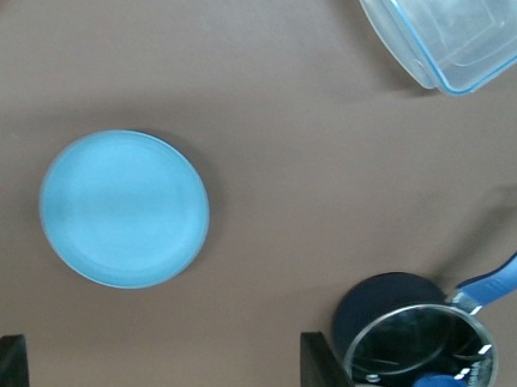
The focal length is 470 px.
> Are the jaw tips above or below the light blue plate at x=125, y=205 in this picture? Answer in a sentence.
In the picture, the jaw tips are below the light blue plate at x=125, y=205.
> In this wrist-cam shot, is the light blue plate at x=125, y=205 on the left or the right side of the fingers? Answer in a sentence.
For the light blue plate at x=125, y=205, it's left.
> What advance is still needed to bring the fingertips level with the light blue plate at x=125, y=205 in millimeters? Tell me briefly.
410 mm forward.
